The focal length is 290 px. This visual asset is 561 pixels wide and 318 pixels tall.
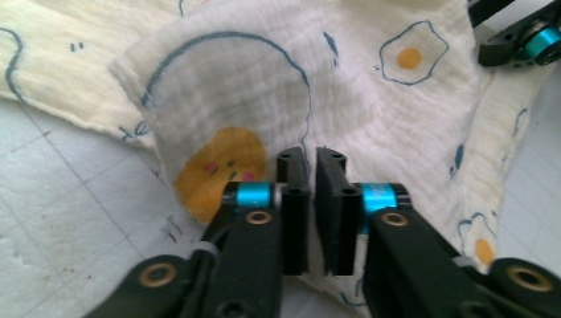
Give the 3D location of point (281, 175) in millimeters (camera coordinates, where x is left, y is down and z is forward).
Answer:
(0, 5, 94)

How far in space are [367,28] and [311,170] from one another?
0.087 metres

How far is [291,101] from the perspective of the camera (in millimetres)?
98

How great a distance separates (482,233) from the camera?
0.112 m

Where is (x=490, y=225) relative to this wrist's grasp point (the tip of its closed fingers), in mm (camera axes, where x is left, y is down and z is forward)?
(-77, 20, 4)

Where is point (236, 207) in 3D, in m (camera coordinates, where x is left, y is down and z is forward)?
(0.012, 0.013, 0.077)

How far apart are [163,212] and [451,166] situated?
0.115 meters

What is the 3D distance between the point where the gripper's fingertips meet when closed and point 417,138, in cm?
5.2

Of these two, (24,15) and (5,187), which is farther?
(24,15)

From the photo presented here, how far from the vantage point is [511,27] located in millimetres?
154

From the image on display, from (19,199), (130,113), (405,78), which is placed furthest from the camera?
(405,78)

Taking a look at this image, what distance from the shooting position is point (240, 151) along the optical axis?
8.9 cm

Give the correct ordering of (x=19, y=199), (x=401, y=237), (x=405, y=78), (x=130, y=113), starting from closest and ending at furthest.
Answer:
(x=401, y=237) < (x=19, y=199) < (x=130, y=113) < (x=405, y=78)

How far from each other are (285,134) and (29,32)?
11.3 centimetres

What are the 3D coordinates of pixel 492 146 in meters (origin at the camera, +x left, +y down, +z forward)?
(-0.108, -0.006, 0.145)

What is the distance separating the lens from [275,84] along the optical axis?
0.303 ft

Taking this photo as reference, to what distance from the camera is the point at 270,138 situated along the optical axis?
9.5 cm

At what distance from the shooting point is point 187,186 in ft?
0.273

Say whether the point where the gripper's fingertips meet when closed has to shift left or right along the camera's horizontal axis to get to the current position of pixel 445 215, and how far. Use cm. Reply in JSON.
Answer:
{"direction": "right", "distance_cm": 5.1}

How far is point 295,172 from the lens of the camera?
0.086 meters

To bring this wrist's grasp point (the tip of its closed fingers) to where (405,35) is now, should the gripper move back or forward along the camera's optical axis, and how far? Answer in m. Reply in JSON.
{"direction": "forward", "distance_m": 0.031}

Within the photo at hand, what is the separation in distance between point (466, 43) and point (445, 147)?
7.0 centimetres

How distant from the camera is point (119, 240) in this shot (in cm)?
9.3

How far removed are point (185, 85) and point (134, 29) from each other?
0.073 metres

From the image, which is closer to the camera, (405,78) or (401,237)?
(401,237)

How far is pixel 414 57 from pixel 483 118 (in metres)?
0.052

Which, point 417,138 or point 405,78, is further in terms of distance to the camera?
point 405,78
